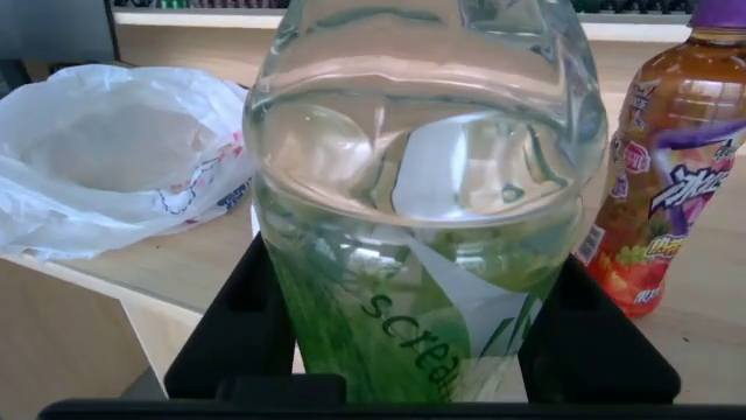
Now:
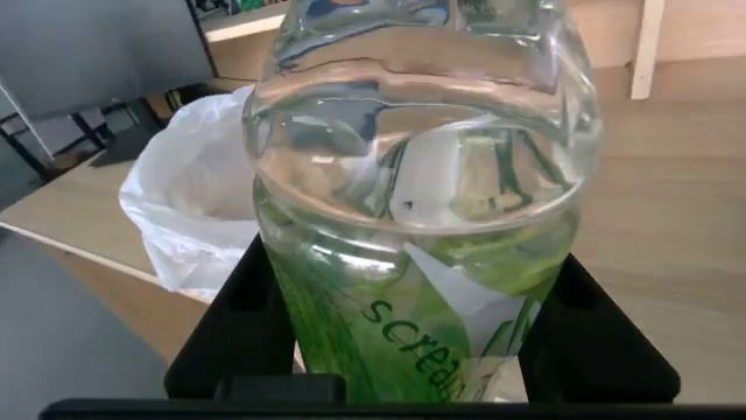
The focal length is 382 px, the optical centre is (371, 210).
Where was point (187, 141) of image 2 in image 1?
[64, 103]
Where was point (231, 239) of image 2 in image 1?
[92, 205]
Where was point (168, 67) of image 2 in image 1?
[60, 34]
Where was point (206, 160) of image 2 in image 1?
[83, 129]
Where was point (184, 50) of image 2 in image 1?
[85, 22]
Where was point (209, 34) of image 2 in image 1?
[119, 16]
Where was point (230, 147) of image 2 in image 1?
[115, 122]
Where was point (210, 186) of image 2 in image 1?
[81, 157]
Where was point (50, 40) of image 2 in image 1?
out of view
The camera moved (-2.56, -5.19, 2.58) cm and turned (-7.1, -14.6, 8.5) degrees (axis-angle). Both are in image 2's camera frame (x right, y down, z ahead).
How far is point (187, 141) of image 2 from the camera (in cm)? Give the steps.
Same point in image 1: (64, 103)
Lens distortion: small
Corrected for the turn = (64, 103) rotated by (7.1, 14.6, -8.5) degrees = (179, 106)
Disparity in y = 106 − 141 = -35 px
Pixels from centre = 106 − 210 = -104 px
Depth = (focal length × move down − pixels from centre × move ahead) ÷ disparity = (382 × (-5.19) − (-104) × 2.58) ÷ (-35) = (-1982.58 − (-268.32)) ÷ (-35) = -1714.26 ÷ (-35) = 49.0 cm
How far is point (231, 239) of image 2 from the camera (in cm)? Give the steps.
Same point in image 1: (92, 205)
Lens distortion: small
Corrected for the turn = (92, 205) rotated by (7.1, 14.6, -8.5) degrees = (218, 191)
Disparity in y = 191 − 239 = -48 px
Pixels from centre = 191 − 210 = -19 px
Depth = (focal length × move down − pixels from centre × move ahead) ÷ disparity = (382 × (-5.19) − (-19) × 2.58) ÷ (-48) = (-1982.58 − (-49.02)) ÷ (-48) = -1933.56 ÷ (-48) = 40.3 cm
